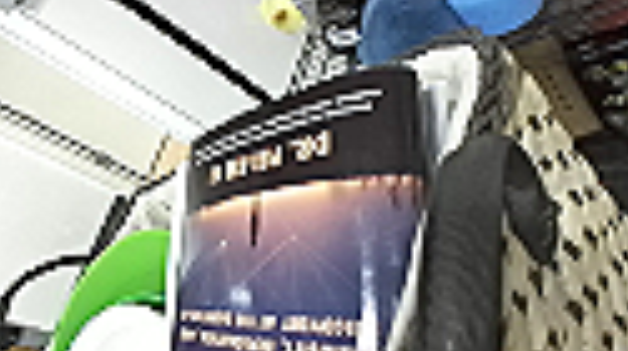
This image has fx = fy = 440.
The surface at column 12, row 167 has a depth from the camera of 8.1 ft.
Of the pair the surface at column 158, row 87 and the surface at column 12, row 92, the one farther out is the surface at column 12, row 92.
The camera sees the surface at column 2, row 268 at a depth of 8.1 ft.
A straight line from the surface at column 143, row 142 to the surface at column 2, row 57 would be 2.9 ft long.
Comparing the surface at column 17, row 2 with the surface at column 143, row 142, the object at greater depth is the surface at column 143, row 142.
